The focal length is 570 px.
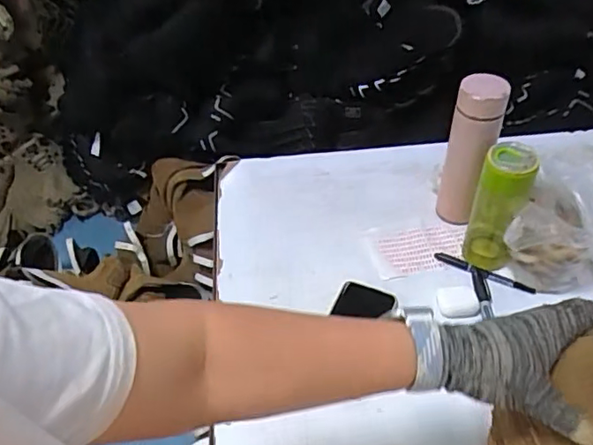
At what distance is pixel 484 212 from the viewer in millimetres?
837

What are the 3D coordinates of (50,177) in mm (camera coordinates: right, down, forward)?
(-916, -166, 2096)

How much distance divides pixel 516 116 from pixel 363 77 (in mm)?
649

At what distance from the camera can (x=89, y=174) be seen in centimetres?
203.2

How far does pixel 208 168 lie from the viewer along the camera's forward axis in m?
1.649

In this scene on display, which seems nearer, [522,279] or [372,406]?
[372,406]

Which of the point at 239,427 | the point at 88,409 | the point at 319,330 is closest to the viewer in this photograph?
the point at 88,409

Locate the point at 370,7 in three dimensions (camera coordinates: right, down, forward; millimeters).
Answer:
(236, -688, 1830)

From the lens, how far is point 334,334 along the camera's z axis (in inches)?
17.37

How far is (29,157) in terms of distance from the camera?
2.065 metres

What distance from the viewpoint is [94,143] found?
6.425 ft

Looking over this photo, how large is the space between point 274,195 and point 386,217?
20.9cm

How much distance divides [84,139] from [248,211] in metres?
1.213

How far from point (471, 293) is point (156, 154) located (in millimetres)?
1366

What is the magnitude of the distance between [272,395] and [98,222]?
6.123ft

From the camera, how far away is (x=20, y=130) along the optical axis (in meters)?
2.043

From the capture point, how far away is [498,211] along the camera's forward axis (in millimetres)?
825

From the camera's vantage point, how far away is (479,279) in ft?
2.781

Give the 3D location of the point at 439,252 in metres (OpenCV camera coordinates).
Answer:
(0.216, 0.046, 0.870)

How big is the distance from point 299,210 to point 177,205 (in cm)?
78.1

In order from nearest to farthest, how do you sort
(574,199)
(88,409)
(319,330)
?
(88,409) → (319,330) → (574,199)

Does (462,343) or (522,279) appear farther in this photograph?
(522,279)
